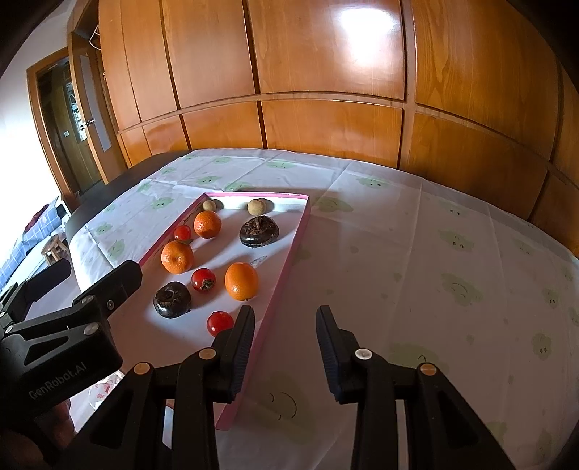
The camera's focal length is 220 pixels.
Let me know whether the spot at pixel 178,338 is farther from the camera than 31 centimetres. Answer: No
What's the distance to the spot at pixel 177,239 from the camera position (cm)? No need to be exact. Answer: ~29 centimetres
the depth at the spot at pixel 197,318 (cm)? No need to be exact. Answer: ~21 centimetres
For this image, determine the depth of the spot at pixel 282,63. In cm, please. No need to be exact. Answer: ~39 centimetres
